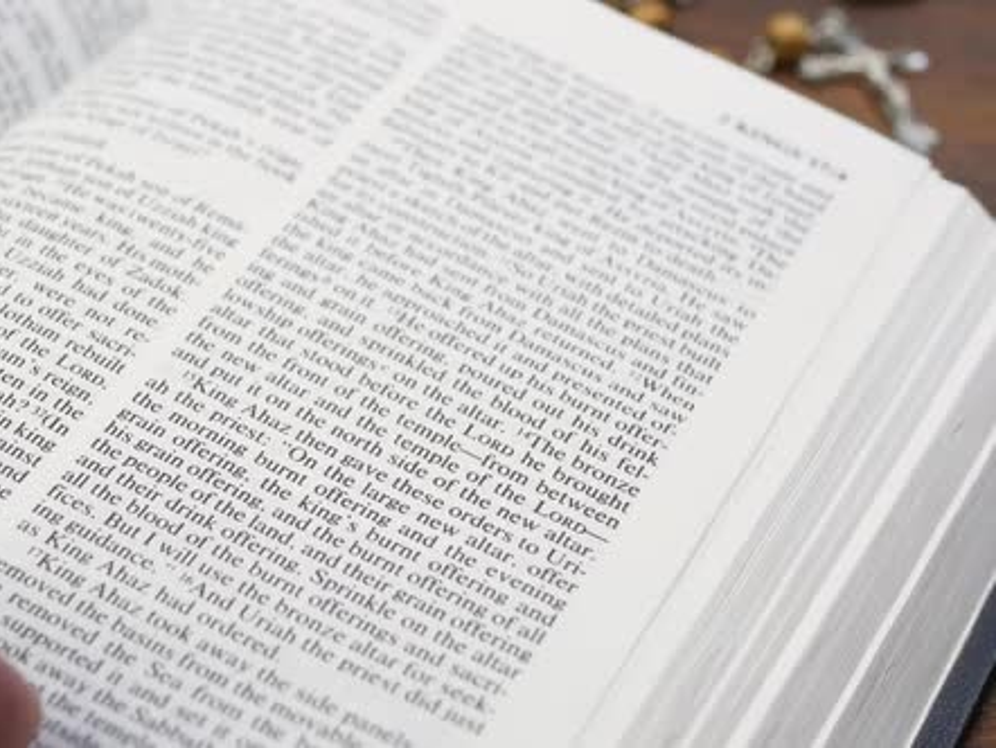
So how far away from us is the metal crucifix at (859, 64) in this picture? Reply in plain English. Its depth is about 37.8 cm.
